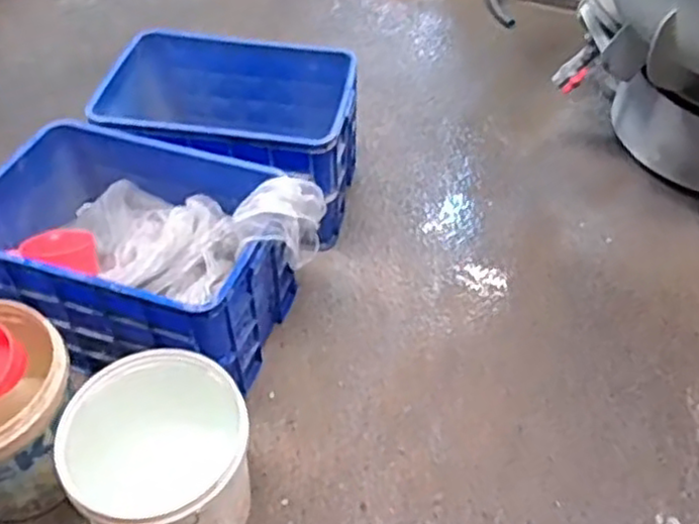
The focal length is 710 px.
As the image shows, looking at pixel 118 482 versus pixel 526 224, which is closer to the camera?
pixel 118 482

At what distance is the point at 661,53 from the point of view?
171.0cm

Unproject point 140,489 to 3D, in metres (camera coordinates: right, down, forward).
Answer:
(-0.345, 0.378, 1.228)

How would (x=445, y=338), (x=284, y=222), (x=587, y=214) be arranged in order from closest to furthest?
(x=284, y=222) → (x=445, y=338) → (x=587, y=214)

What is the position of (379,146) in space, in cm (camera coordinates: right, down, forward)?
(9.5, -36.1, 219.9)

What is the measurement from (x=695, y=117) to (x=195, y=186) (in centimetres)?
136.0

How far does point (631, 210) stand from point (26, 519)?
5.478 feet

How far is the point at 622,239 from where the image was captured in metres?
1.914

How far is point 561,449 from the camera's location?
5.146ft

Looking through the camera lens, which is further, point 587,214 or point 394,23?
point 394,23

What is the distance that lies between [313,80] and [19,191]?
0.800 metres

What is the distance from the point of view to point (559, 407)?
164.6 cm

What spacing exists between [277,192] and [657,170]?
1.235 metres

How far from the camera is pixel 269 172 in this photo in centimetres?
161.6

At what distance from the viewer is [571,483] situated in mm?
1515

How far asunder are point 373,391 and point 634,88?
113.1 centimetres

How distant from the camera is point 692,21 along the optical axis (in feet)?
5.227

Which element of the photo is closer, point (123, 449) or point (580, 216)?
point (123, 449)

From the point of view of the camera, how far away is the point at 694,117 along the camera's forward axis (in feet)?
6.212

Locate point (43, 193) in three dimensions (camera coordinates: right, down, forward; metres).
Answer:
(-0.727, -0.166, 1.743)

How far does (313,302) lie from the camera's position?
1.800 m

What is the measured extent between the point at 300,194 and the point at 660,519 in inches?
40.09

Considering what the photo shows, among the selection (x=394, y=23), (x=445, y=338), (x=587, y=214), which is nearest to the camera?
(x=445, y=338)
